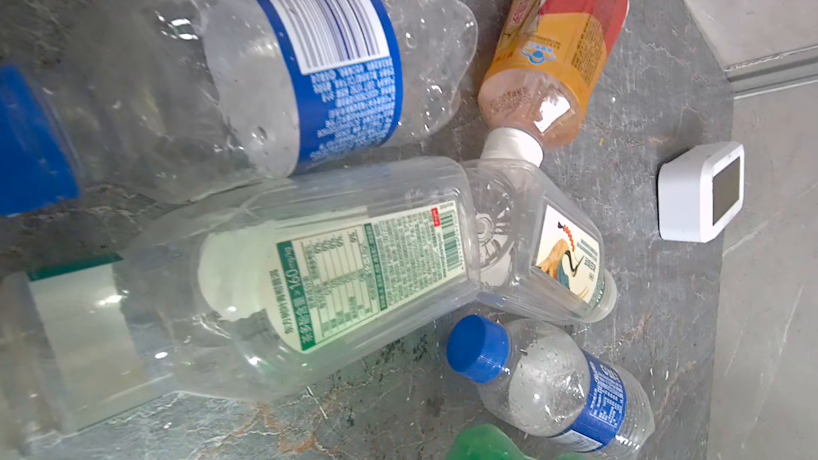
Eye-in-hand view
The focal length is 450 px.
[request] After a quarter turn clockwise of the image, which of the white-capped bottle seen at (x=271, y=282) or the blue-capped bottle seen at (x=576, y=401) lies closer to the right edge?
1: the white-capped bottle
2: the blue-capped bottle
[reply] 1
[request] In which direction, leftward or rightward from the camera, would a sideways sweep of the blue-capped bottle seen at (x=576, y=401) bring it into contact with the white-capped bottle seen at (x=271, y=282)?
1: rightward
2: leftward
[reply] 2
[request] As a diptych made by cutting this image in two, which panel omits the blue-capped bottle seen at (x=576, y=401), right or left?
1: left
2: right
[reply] 1
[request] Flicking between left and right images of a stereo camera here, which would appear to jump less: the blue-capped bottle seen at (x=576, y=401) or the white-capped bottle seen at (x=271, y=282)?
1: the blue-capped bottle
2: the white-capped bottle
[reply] 1
